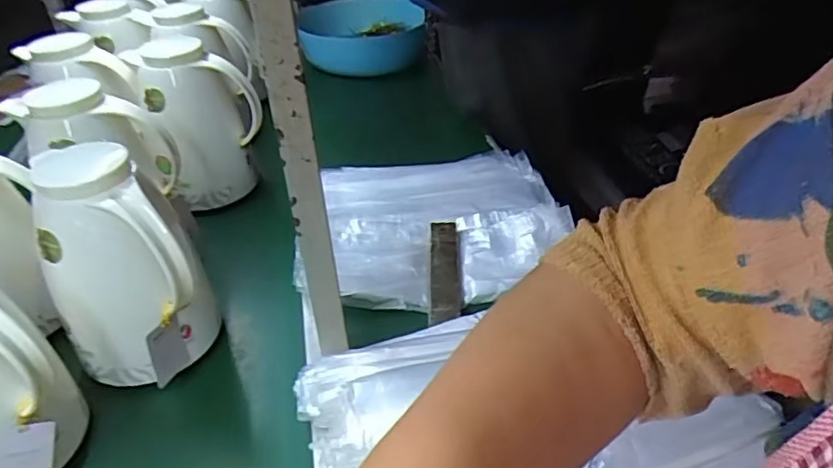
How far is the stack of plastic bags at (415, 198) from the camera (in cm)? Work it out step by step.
Opposite edges: (331, 244), (572, 217)
Actual size ≈ 36.3 cm
Apparent size = √((572 - 331)² + (244 - 217)²) = 243 px
Focal length ≈ 590 px
Distance = focal length · actual size / apparent size = 590 · 36.3 / 243 = 88.1 cm
